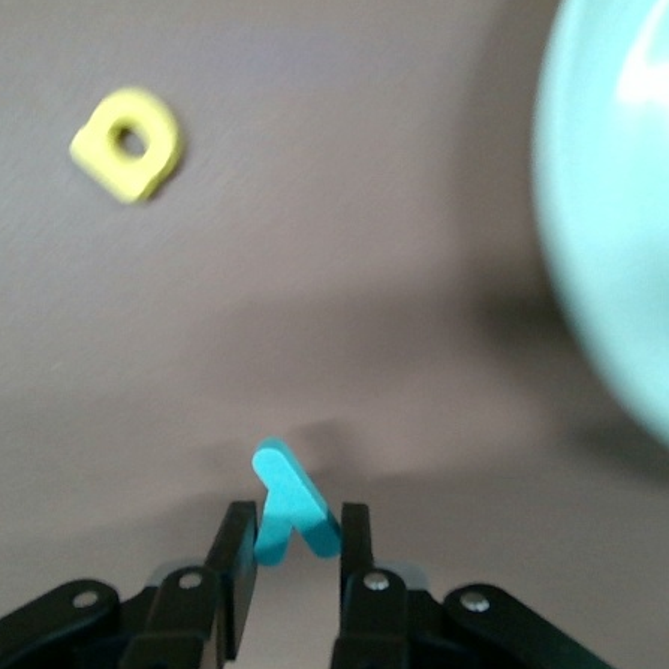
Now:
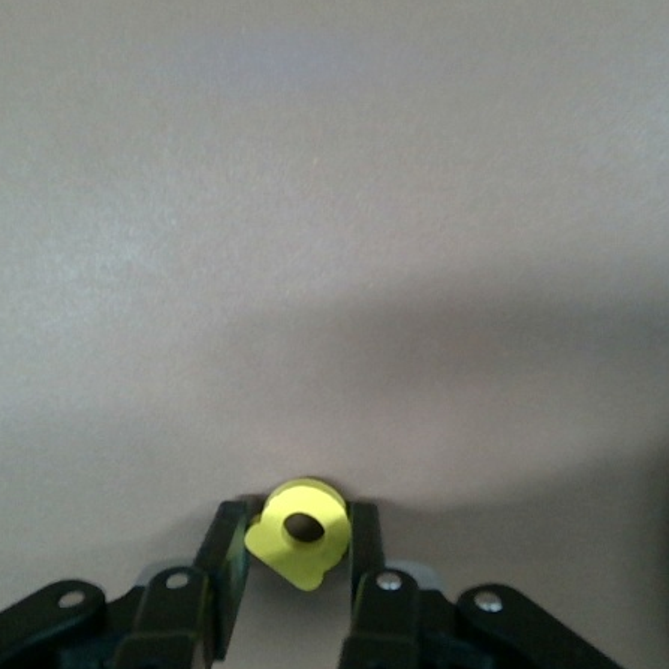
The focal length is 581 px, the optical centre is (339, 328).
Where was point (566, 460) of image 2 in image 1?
[365, 77]
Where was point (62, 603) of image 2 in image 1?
on the gripper
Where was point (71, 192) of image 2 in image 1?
out of view
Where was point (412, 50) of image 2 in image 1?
out of view
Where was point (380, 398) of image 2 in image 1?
[192, 13]
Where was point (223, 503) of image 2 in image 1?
on the gripper
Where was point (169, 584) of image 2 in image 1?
on the gripper
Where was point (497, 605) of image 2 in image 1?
on the gripper
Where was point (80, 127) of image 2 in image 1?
out of view
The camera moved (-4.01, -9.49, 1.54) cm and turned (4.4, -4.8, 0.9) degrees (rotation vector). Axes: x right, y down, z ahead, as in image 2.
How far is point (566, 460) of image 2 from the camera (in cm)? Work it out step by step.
In image 1: (365, 77)
Lens distortion: small
Without the rotation = (365, 77) rotated by (-4.4, 4.8, -0.9) degrees = (409, 126)
Shift in y = 126 - 460 = -334 px
Pixels from centre = 126 - 328 = -202 px
Depth = (focal length × move down - pixels from centre × move ahead) / shift = (581 × (-9.49) - (-202) × 1.54) / (-334) = (-5513.69 - (-311.08)) / (-334) = -5202.61 / (-334) = 15.6 cm
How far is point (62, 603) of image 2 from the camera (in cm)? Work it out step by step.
In image 1: it moves with the camera, so can't triangulate
Depth ≈ 10.8 cm
